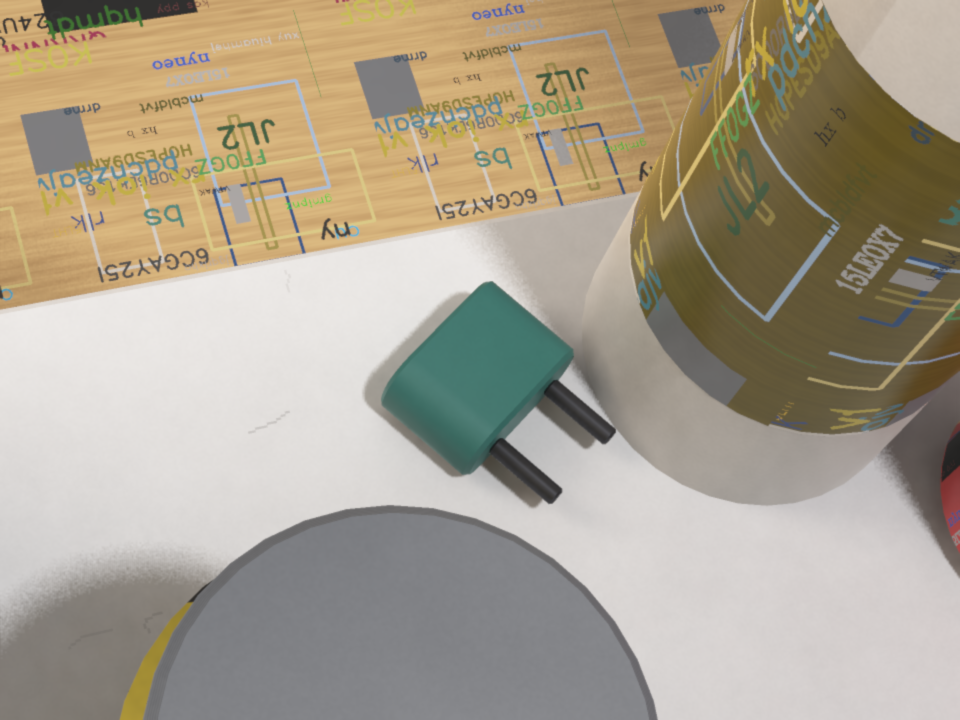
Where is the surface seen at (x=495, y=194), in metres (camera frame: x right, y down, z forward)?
(0.009, -0.096, 1.261)

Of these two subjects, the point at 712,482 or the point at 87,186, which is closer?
the point at 712,482

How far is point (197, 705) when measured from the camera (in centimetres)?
30.9

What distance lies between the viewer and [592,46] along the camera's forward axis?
51.89 inches

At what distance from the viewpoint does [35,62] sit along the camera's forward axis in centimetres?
123.5

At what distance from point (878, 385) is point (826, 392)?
0.40 inches

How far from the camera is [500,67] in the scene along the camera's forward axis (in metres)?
1.30

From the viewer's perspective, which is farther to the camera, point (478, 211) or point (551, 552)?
point (478, 211)

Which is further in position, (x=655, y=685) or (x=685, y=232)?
(x=655, y=685)

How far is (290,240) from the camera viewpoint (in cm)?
122.1

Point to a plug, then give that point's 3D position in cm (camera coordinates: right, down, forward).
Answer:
(487,386), at (0.2, 0.6, 45.6)

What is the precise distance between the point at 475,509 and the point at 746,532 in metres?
0.06

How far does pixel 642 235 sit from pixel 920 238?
0.08 metres

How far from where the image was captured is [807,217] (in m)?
0.38

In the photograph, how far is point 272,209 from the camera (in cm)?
122.7

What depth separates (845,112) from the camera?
1.166 ft

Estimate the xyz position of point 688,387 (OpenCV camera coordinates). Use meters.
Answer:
(0.043, 0.006, 0.445)

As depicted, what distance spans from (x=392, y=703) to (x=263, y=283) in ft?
0.58
